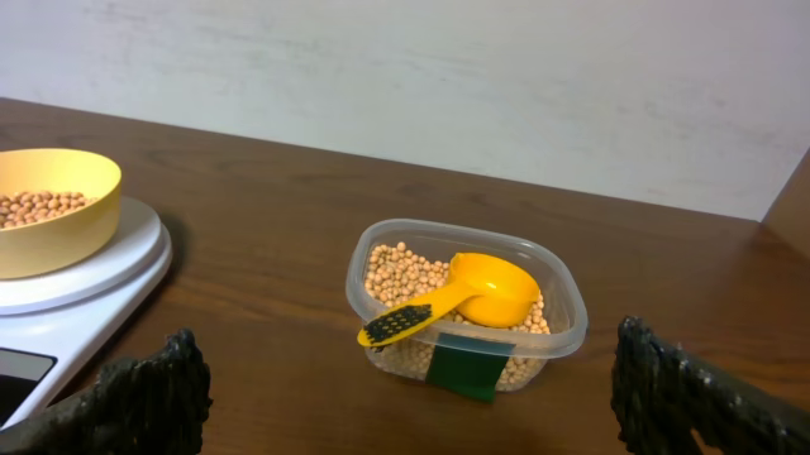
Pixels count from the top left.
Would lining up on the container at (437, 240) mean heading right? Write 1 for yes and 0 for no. 1
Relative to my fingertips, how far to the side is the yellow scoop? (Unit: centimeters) Right 6.2 centimeters.
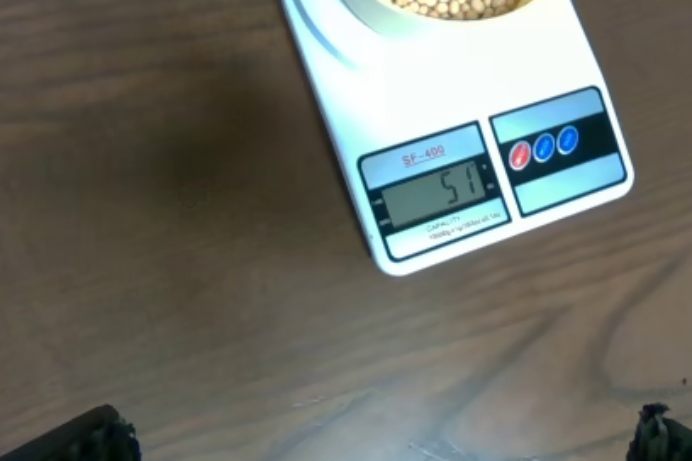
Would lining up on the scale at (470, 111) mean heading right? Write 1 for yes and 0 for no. 1
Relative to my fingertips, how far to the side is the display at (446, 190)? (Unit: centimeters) Right 2.9 centimeters.
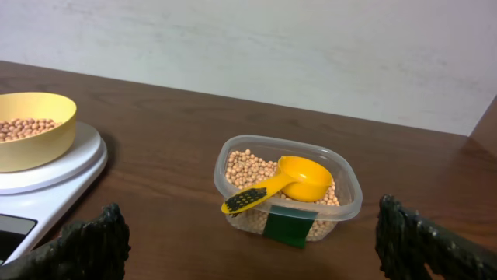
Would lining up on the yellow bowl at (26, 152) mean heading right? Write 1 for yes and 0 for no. 0
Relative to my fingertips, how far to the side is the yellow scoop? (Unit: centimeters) Right 6.6 centimeters.
